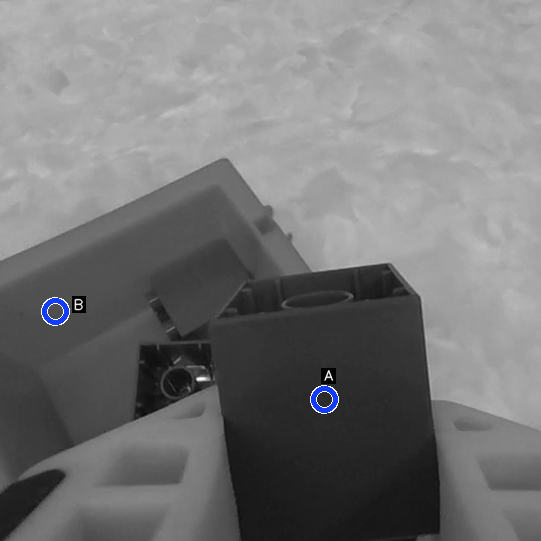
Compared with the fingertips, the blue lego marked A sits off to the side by 0.2 cm left.
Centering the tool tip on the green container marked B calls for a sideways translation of 11.0 cm left.
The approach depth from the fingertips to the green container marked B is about 9.2 cm.
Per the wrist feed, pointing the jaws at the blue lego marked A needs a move up.
